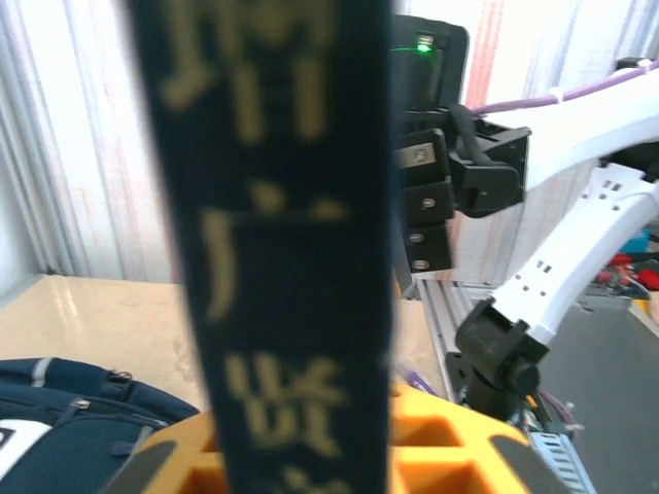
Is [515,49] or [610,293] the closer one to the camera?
[515,49]

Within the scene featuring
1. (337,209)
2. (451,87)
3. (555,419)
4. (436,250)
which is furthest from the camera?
(555,419)

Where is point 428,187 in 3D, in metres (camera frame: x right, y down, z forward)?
(0.049, -0.027, 0.190)

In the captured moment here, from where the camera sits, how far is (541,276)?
0.430m

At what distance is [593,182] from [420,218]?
0.337 m

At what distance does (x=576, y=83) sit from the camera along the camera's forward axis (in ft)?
2.008

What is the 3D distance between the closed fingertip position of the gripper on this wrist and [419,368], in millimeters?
518

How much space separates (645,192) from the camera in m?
0.386

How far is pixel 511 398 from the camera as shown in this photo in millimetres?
454

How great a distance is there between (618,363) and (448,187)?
1.956 feet

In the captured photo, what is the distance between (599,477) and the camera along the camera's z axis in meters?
0.437

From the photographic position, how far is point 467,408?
48.2cm

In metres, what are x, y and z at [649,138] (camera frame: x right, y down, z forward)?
(0.291, -0.095, 0.357)

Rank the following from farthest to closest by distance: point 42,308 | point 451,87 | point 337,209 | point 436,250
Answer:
1. point 42,308
2. point 451,87
3. point 436,250
4. point 337,209

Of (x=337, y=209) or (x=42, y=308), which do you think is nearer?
(x=337, y=209)

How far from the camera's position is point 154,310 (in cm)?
67.1

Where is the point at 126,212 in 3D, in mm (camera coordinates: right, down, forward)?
(-380, -61, 762)

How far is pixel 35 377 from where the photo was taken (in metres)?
0.454

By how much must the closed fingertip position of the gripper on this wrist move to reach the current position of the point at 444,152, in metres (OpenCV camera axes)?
(0.056, -0.078, 0.097)

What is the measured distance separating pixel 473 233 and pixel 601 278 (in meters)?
0.259

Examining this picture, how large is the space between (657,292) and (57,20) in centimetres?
111.5

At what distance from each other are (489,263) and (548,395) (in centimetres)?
29.1

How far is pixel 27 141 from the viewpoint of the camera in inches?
27.88

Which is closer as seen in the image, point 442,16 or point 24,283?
point 442,16

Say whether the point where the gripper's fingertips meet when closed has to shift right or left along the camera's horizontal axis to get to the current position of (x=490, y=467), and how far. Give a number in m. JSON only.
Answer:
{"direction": "right", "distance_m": 0.022}

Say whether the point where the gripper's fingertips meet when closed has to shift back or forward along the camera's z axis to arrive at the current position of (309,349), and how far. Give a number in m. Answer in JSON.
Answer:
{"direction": "back", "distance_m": 0.041}

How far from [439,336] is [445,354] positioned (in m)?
0.044
